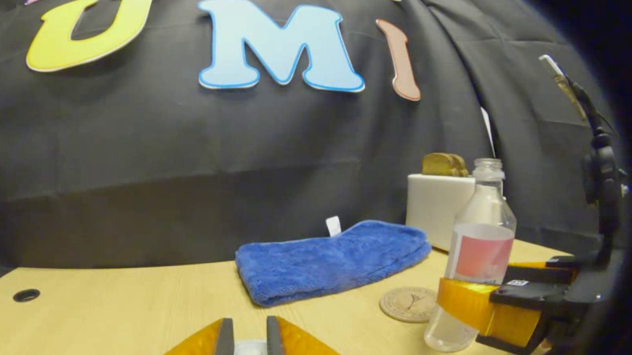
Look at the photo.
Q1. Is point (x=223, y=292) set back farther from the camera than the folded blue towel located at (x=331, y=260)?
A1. No.

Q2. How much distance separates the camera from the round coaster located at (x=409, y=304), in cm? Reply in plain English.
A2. From where the picture was taken, the round coaster located at (x=409, y=304) is about 29.4 centimeters away.

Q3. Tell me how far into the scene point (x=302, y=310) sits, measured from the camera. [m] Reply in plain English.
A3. Measured from the camera, point (x=302, y=310) is 0.295 meters away.

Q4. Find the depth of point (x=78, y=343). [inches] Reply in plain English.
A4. Relative to the camera, point (x=78, y=343) sits at a depth of 5.1 inches.

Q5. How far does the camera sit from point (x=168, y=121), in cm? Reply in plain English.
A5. In camera coordinates, point (x=168, y=121) has a depth of 41.7 centimeters.

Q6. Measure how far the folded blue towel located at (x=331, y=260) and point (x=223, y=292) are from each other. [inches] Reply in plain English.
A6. Going straight from the folded blue towel located at (x=331, y=260) to point (x=223, y=292) covers 7.4 inches.

